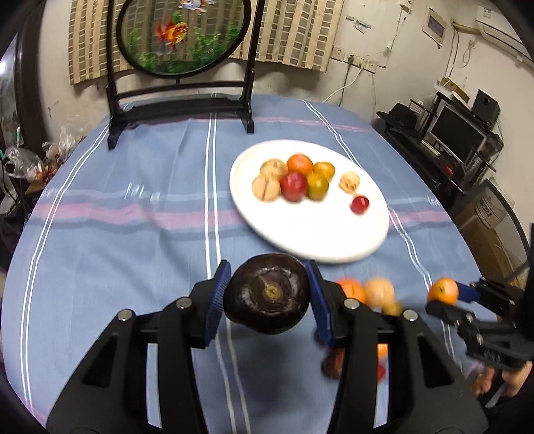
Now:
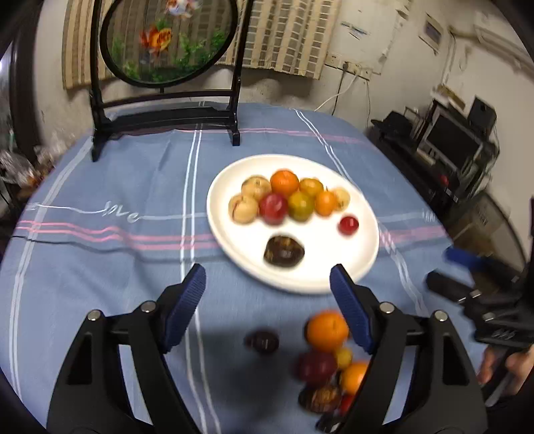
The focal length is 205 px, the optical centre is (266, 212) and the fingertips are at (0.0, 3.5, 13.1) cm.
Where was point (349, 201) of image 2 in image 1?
[360, 183]
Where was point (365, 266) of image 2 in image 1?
[377, 241]
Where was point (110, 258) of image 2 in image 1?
[134, 236]
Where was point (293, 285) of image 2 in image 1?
[312, 255]
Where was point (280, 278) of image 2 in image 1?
[302, 249]
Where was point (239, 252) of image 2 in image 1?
[263, 226]
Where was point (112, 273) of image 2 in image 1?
[137, 250]
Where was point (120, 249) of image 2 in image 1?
[144, 227]
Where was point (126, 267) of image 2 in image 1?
[151, 244]
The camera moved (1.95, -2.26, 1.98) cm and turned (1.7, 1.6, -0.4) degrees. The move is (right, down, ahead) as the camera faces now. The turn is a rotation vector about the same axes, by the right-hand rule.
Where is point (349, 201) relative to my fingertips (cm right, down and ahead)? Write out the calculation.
Match in image 1: (360, 183)
Lens distortion: too large to triangulate
Depth ≈ 33.5 cm
Right of the camera ≈ 14.4 cm
Down from the camera ≈ -1.8 cm
From the fingertips = (right, down, depth) − fingertips = (14.4, -1.8, 33.5) − (0.0, 3.5, 13.1) = (14.4, -5.3, 20.4) cm
If I closed now, would that point be between the fingertips? no
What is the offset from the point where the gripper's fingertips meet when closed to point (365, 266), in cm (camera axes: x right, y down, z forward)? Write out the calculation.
Match in image 1: (377, 241)
Lens distortion: too large to triangulate
Depth ≈ 23.0 cm
Right of the camera ≈ 12.5 cm
Down from the camera ≈ 6.9 cm
From the fingertips = (right, down, depth) − fingertips = (12.5, 6.9, 23.0) − (0.0, 3.5, 13.1) = (12.5, 3.4, 9.9) cm
If I closed now, would that point be between the fingertips? no
